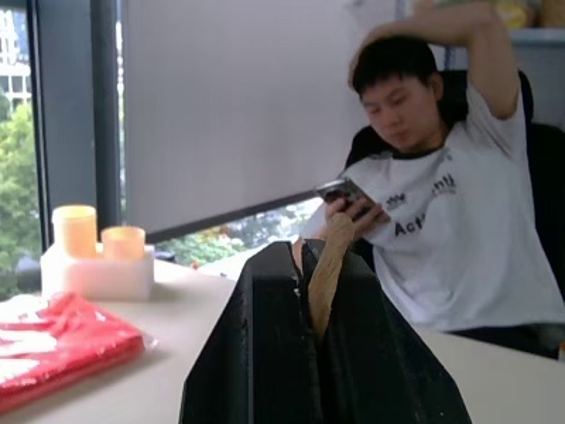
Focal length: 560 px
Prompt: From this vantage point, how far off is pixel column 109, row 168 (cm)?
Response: Roughly 107.3 cm.

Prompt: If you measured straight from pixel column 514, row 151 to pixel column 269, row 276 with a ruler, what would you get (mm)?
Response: Roughly 990 mm in a straight line.

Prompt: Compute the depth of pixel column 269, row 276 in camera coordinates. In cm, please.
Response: Roughly 7.8 cm from the viewpoint.

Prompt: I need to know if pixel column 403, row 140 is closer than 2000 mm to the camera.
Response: yes

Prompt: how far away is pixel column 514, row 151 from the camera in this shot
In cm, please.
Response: Roughly 97.9 cm.

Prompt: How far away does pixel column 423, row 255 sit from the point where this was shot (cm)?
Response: That's 98.9 cm.

